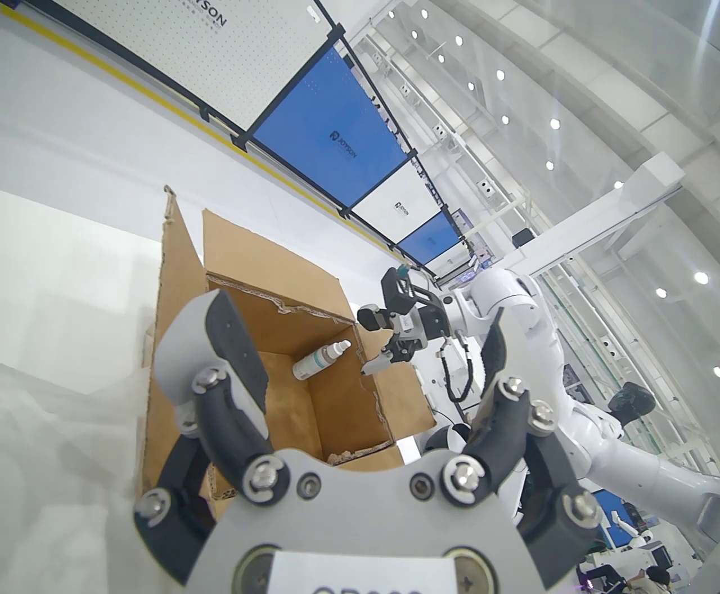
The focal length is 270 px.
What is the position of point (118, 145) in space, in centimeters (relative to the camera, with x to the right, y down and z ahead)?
(-122.6, -75.7, 124.9)

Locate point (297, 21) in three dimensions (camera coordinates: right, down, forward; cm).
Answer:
(-44.8, -182.8, 166.4)

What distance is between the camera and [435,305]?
0.393 metres

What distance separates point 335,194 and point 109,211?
2290 mm

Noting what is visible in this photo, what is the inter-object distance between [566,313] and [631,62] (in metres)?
4.815

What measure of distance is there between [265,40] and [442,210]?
2.974m

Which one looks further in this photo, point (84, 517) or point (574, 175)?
point (574, 175)

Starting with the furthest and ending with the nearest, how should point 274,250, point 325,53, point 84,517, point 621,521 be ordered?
1. point 621,521
2. point 325,53
3. point 274,250
4. point 84,517

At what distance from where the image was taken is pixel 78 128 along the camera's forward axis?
1107mm

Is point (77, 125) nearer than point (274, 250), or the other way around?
point (274, 250)

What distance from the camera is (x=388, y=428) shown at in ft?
1.466

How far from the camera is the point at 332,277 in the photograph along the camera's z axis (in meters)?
0.584

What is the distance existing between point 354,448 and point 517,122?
732.7cm

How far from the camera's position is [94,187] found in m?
1.060

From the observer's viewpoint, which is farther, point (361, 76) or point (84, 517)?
point (361, 76)

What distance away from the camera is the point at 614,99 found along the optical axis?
3909 millimetres

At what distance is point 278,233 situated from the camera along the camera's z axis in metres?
2.057

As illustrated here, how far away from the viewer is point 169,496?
6.5 centimetres

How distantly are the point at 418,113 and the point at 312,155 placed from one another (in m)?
4.054

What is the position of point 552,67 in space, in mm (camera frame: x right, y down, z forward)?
(3284, -4041, 4328)

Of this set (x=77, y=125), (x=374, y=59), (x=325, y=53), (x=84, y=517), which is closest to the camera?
(x=84, y=517)

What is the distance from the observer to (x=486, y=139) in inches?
239.40

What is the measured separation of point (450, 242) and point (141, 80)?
4.463 meters
